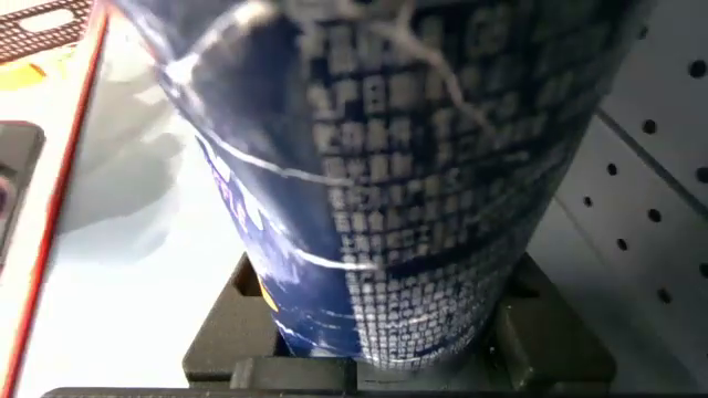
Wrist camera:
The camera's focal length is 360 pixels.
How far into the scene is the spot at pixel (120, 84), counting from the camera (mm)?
315 millimetres.

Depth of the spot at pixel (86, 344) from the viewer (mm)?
188 millimetres.

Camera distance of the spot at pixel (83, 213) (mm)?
237 millimetres.

